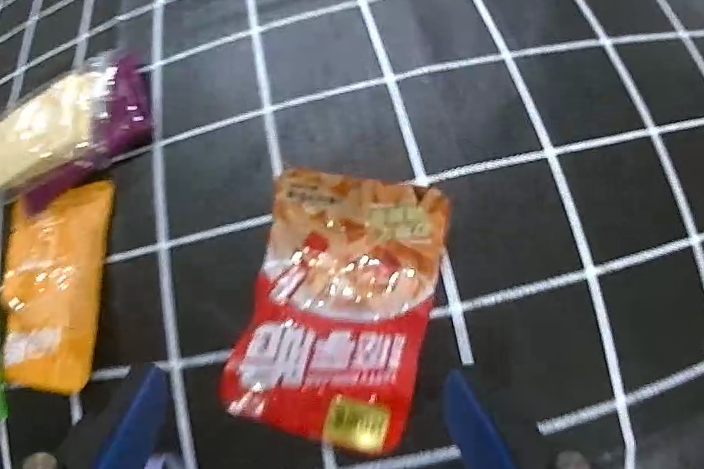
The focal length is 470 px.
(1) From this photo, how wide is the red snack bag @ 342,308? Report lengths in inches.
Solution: 2.4in
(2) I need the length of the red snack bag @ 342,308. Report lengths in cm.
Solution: 8.8cm
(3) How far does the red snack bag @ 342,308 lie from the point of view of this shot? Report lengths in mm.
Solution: 153mm
